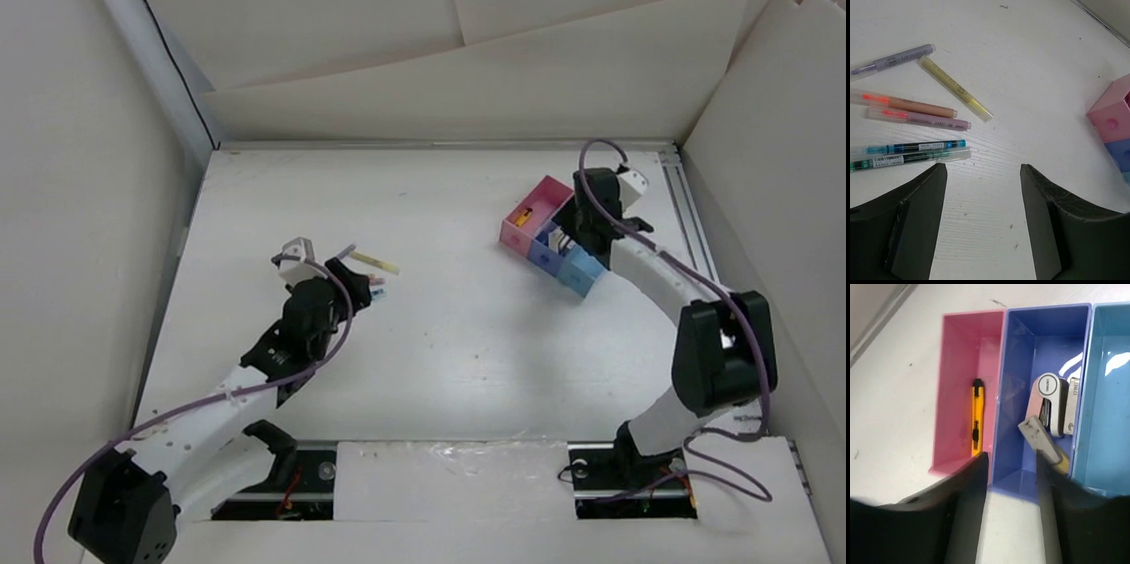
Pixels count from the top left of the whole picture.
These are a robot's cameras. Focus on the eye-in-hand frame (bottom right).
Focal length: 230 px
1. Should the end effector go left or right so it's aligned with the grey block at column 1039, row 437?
Right
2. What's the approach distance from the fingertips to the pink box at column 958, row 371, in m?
0.133 metres
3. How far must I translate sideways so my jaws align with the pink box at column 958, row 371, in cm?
6.4 centimetres to the left
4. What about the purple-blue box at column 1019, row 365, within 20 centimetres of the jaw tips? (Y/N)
Y
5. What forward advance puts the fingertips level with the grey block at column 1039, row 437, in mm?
60 millimetres
